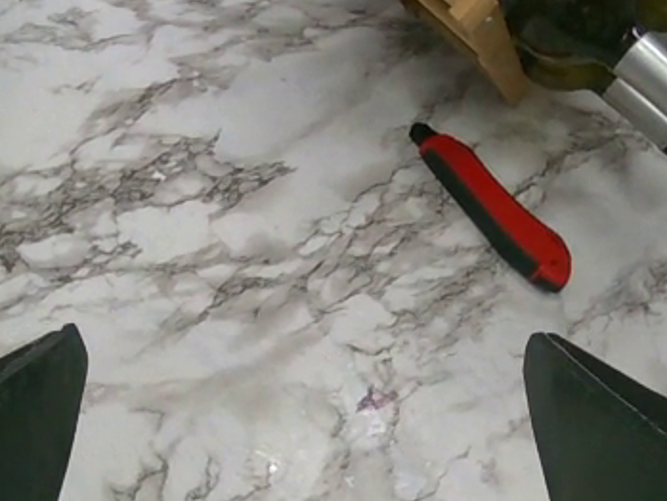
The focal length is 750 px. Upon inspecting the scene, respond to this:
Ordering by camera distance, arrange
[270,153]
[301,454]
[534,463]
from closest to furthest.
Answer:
[301,454], [534,463], [270,153]

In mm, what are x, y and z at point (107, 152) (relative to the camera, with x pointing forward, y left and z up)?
(487, 146, 64)

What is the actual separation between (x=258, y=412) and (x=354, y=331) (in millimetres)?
80

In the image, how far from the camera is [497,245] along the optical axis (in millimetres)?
522

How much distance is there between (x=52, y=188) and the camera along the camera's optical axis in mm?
463

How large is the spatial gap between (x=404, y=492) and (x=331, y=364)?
0.09m

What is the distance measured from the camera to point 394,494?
42.0cm

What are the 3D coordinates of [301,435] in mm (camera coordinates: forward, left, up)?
(423, 18, -104)

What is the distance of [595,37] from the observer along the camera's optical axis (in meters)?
0.42

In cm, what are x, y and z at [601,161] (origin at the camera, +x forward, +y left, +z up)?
(60.2, -21.6, 7.2)

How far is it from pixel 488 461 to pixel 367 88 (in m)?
0.29

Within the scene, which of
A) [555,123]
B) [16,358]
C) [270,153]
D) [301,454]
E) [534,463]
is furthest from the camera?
[555,123]

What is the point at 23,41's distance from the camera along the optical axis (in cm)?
51.5

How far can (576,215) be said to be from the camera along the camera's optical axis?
56.5 cm

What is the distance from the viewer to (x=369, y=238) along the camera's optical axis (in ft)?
1.66

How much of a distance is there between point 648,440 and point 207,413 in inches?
13.71

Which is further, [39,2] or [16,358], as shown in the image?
[39,2]

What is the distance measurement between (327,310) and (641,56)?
0.23 m

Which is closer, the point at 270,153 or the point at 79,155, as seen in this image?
the point at 79,155

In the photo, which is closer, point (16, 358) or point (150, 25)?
point (16, 358)

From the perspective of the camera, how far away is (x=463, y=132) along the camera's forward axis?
0.58m

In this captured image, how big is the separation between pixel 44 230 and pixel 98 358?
89 millimetres

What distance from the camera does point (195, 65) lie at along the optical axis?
1.784ft
